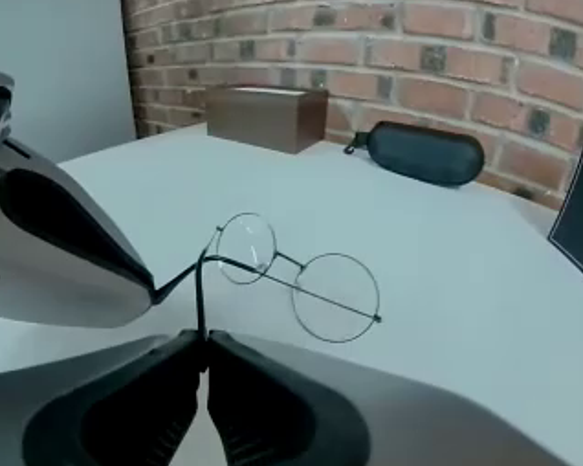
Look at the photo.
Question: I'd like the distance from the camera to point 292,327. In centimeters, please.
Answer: It's roughly 18.3 cm from the lens.

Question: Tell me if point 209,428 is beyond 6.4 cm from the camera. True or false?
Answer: True.

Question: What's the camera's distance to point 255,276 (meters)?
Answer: Point 255,276 sits about 0.218 m away.

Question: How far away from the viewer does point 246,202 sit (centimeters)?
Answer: Its depth is about 30.9 cm.

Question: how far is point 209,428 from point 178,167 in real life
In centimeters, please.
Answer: I get 33.9 cm.

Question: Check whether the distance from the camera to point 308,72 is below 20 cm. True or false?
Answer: False.

